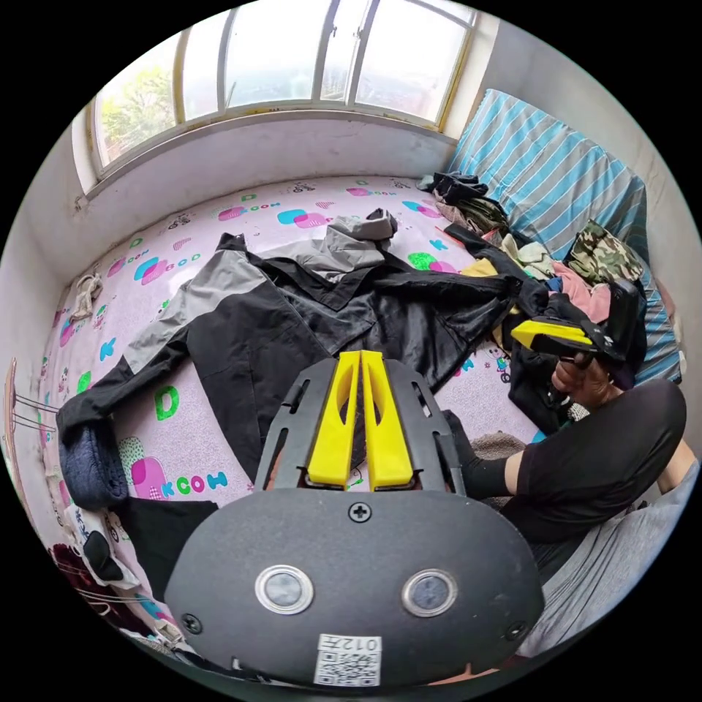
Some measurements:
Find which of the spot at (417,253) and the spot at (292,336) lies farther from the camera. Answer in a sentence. In terms of distance to the camera, between the spot at (417,253) and the spot at (292,336) the larger belongs to the spot at (417,253).
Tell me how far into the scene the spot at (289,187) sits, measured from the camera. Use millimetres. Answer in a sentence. The distance between the lens and the spot at (289,187) is 1028 mm.
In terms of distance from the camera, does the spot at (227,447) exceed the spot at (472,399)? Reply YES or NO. NO
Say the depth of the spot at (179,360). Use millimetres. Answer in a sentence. The distance from the camera to the spot at (179,360) is 472 mm.
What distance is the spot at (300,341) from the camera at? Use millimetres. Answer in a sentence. In this image, the depth of the spot at (300,341) is roughly 545 mm.
